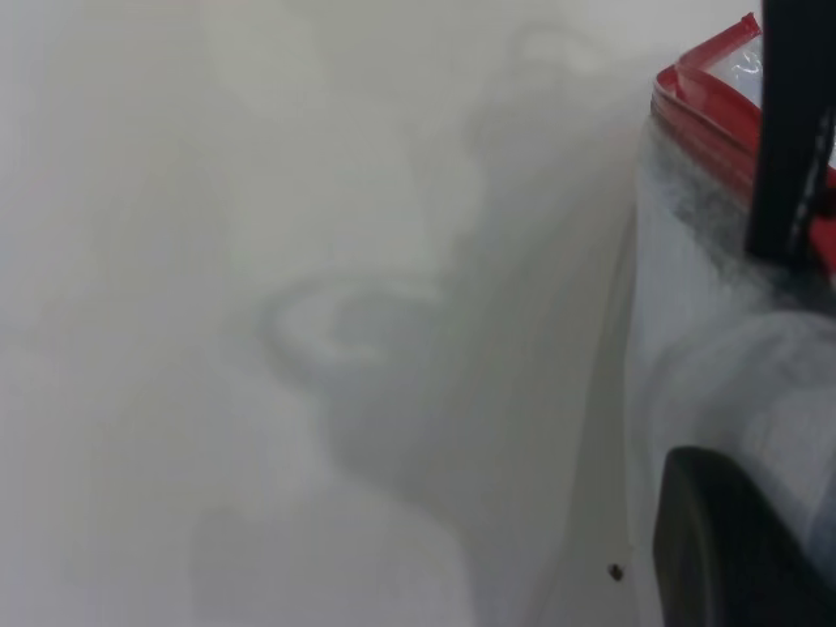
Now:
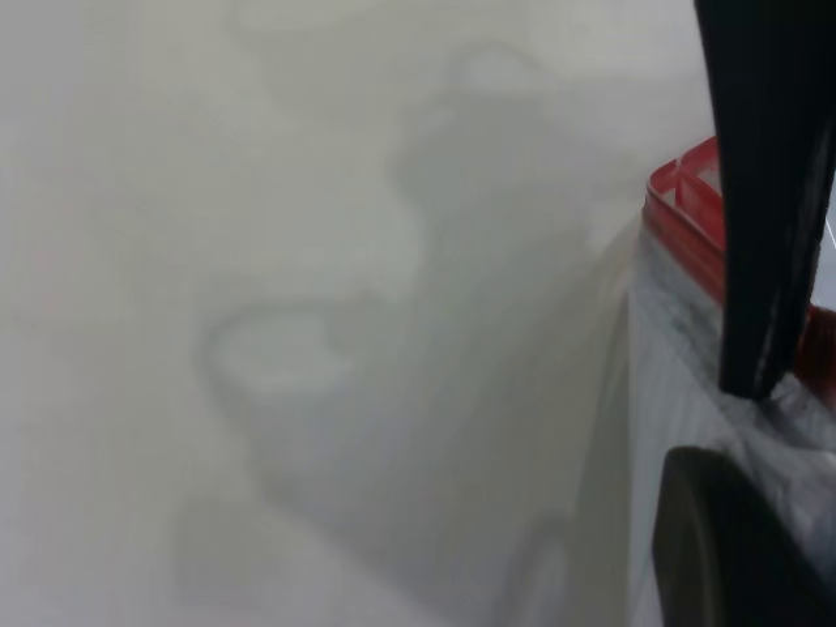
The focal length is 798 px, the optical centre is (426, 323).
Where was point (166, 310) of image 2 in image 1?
[246, 246]
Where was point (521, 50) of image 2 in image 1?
[564, 17]
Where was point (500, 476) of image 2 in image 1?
[555, 389]
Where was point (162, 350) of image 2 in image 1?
[245, 280]
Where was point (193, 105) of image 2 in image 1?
[262, 69]
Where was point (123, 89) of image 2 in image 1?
[198, 56]
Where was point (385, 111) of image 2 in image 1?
[438, 73]
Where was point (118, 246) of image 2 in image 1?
[201, 191]
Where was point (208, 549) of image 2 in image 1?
[294, 446]
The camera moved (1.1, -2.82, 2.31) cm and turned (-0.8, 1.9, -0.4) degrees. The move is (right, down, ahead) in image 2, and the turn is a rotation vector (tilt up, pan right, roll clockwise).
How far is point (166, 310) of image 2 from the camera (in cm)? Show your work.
Same point in image 1: (246, 246)
Lens distortion: small
Without the rotation = (246, 246) rotated by (0.8, -1.9, 0.4) degrees = (218, 233)
Parallax in y = 233 - 310 = -77 px
Pixels from centre = 233 - 323 = -90 px
Depth = (focal length * move down - pixels from centre * move ahead) / parallax = (798 * (-2.82) - (-90) * 2.31) / (-77) = (-2250.36 - (-207.9)) / (-77) = -2042.46 / (-77) = 26.5 cm
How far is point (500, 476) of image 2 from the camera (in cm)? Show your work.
Same point in image 1: (555, 389)
Lens distortion: small
Without the rotation = (555, 389) rotated by (0.8, -1.9, 0.4) degrees = (527, 378)
Parallax in y = 378 - 476 = -98 px
Pixels from centre = 378 - 323 = 55 px
Depth = (focal length * move down - pixels from centre * move ahead) / parallax = (798 * (-2.82) - 55 * 2.31) / (-98) = (-2250.36 - 127.05) / (-98) = -2377.41 / (-98) = 24.3 cm
